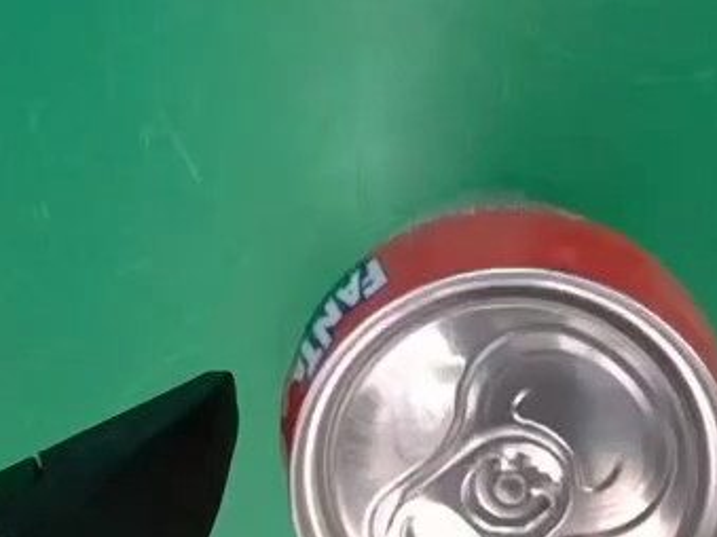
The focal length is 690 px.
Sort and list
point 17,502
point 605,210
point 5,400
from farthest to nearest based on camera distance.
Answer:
point 5,400
point 605,210
point 17,502

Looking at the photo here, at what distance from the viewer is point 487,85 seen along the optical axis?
194mm

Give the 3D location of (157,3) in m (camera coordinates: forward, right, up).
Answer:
(0.214, -0.060, 0.080)

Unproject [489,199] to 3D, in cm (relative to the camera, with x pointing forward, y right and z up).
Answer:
(19.3, 3.8, 2.0)

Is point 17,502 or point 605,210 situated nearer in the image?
point 17,502

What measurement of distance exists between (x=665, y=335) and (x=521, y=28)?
0.397 feet

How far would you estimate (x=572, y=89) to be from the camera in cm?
18.9

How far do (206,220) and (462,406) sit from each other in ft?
0.433

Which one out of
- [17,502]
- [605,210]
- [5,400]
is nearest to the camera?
[17,502]

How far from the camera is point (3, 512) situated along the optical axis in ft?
0.215

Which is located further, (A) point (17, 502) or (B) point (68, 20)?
(B) point (68, 20)

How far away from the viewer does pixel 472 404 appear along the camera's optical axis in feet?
0.340

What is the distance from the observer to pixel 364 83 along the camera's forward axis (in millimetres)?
200

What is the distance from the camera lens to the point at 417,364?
0.342 feet

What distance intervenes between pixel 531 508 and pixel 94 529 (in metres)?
0.064

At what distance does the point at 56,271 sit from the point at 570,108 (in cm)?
16.5

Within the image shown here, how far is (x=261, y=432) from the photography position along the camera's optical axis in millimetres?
212

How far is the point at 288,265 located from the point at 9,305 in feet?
0.303

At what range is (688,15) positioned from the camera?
182 millimetres

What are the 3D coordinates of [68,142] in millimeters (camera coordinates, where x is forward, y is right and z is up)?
(221, -88, 39)

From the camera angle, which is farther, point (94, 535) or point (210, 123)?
point (210, 123)

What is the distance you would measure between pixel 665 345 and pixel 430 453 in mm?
39

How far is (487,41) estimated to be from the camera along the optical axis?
19.2 centimetres
